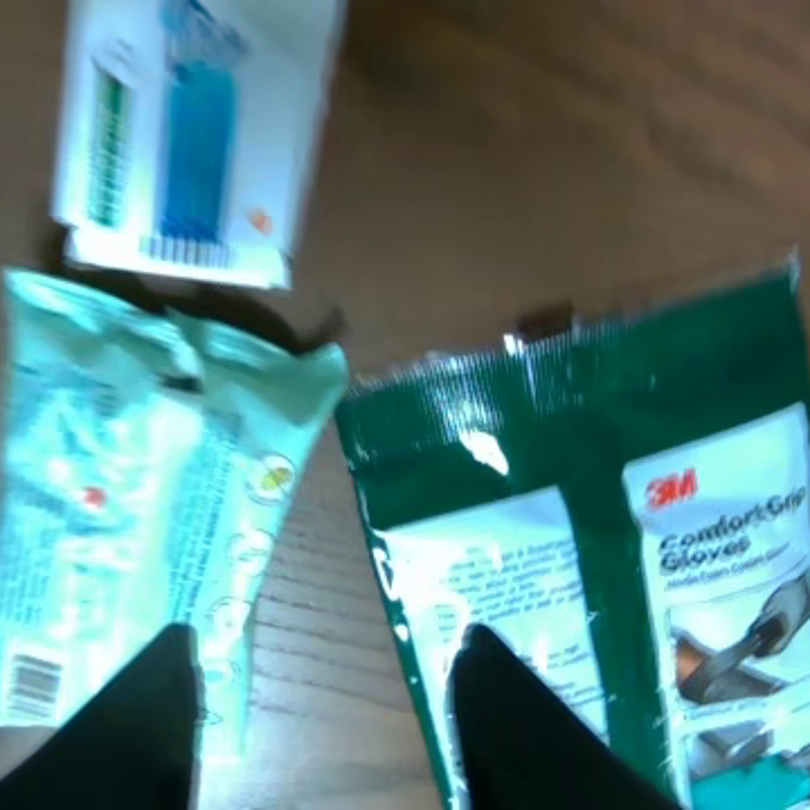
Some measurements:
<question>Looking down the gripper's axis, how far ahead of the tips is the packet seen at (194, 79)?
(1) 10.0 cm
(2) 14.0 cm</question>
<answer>1</answer>
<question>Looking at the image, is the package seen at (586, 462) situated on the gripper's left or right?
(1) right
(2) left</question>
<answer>1</answer>
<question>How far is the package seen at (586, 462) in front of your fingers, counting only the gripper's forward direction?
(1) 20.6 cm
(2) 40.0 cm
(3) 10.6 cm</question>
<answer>3</answer>
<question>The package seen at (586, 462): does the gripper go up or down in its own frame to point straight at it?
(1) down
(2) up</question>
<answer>1</answer>
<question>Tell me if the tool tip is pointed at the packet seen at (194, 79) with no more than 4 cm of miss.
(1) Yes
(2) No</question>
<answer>2</answer>
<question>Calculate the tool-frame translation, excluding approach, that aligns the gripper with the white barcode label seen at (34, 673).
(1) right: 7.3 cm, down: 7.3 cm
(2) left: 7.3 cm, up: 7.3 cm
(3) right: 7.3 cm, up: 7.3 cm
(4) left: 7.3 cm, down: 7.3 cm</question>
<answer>4</answer>
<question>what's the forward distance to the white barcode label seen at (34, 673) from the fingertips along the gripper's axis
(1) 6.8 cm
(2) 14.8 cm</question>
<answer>1</answer>
